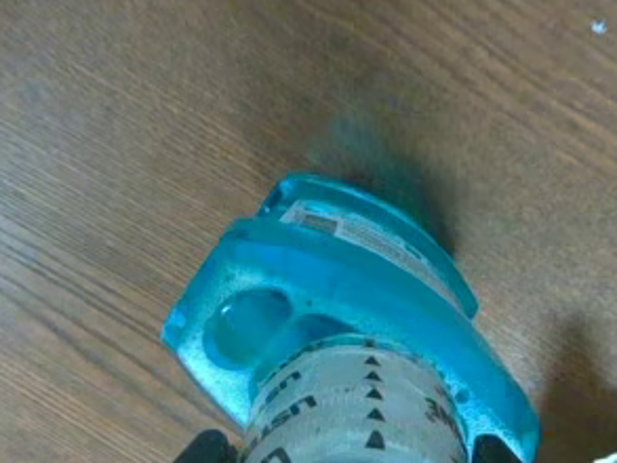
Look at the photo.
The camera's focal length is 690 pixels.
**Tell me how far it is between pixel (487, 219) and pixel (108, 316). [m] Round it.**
0.15 metres

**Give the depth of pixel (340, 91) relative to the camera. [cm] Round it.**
25 centimetres

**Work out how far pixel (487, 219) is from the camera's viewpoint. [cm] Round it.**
25 centimetres

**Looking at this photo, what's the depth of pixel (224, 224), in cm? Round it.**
26 centimetres

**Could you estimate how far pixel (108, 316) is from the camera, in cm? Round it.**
28 centimetres

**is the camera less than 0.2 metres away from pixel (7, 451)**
no

